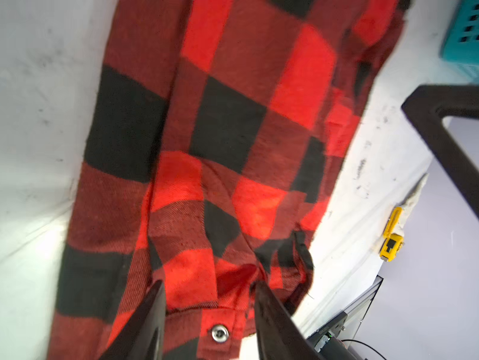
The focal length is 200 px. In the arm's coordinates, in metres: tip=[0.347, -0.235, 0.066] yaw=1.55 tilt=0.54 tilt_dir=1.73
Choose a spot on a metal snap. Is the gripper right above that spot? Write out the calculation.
Metal snap: at (219, 332)
Spot straight below the gripper: (181, 247)
Gap right in the picture ≈ 0.020 m
Gap up in the picture ≈ -0.069 m
Picture right, in the arm's axes = (cos(yaw), sin(yaw)) = (cos(1.55), sin(1.55)) = (0.021, 1.000)
Picture up, in the arm's axes = (-sin(yaw), cos(yaw)) = (-1.000, 0.021)
Move = gap right × picture right + gap up × picture up = 0.020 × (0.021, 1.000) + (-0.069) × (-1.000, 0.021) = (0.069, 0.019) m
Target = tip + move = (0.347, -0.235) + (0.069, 0.019) = (0.416, -0.216) m
Length of the move = √(0.069² + 0.019²) = 0.072 m
Lined up (within 0.02 m)? 0.072 ≥ 0.02, so no
